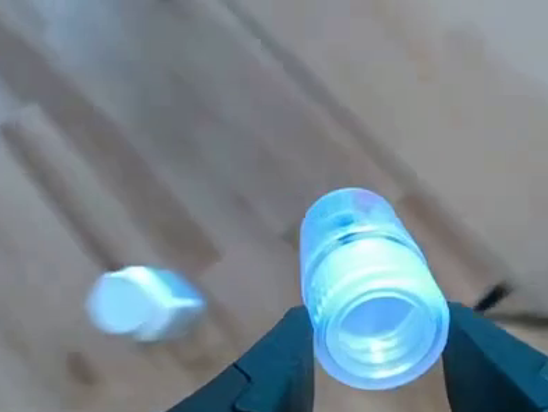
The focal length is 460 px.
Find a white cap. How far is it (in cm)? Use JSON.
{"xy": [137, 307], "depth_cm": 29.4}
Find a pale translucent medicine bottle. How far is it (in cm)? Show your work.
Position in the image: (373, 295)
Edges: (304, 302), (429, 274)
Apparent size = √((429 − 304)² + (302 − 274)²) = 128 px
Real size ≈ 2.9 cm
Distance = focal length × real size ÷ apparent size = 460 × 2.9 ÷ 128 = 10.4 cm
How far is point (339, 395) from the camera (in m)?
0.360
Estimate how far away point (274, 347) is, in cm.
8.1
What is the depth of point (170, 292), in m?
0.336
